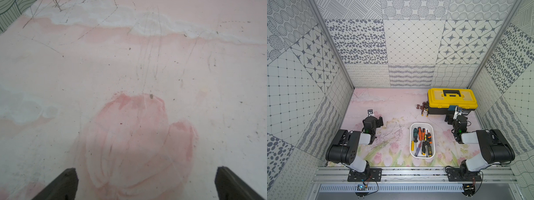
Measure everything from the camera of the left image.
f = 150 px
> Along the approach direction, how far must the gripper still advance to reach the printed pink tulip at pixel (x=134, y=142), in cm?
5.0 centimeters.
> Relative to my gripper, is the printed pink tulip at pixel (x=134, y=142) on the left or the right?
Left.
